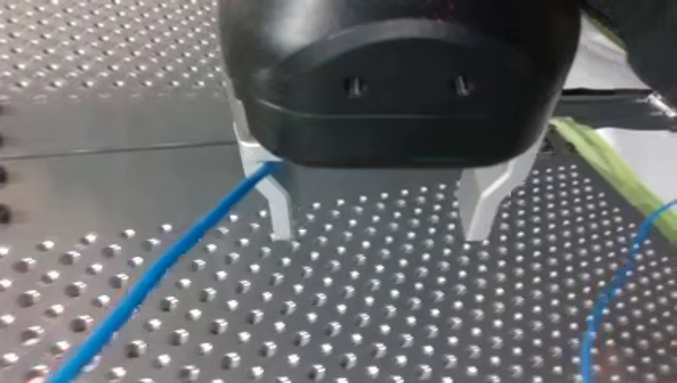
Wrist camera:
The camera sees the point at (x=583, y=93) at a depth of 25.8 inches.
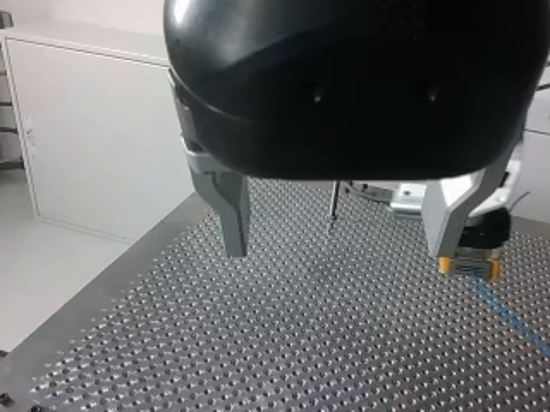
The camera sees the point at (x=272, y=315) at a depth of 26.3 inches.
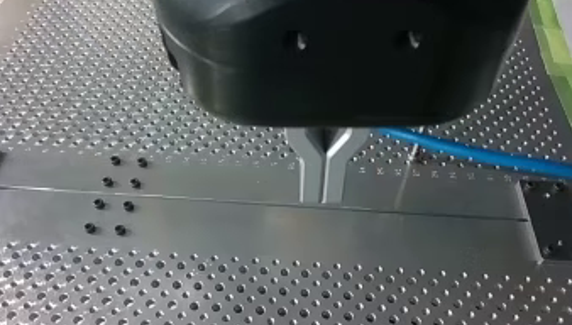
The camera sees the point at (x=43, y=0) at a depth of 30.7 inches.
